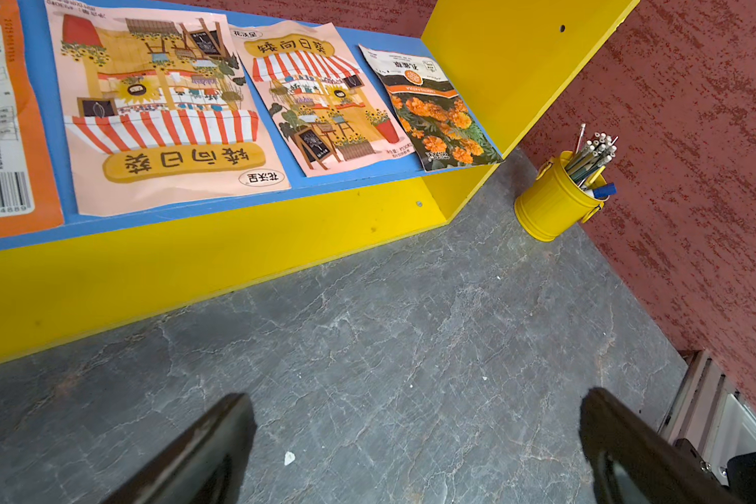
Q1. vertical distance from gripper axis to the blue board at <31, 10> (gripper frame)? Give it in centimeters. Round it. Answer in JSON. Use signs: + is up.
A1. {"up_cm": 10}

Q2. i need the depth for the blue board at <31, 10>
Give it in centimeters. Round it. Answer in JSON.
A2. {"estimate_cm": 23}

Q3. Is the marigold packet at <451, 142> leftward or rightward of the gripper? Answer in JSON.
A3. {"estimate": "right"}

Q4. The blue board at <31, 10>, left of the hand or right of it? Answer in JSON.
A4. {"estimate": "left"}

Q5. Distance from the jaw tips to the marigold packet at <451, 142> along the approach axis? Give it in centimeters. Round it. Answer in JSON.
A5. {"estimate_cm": 29}

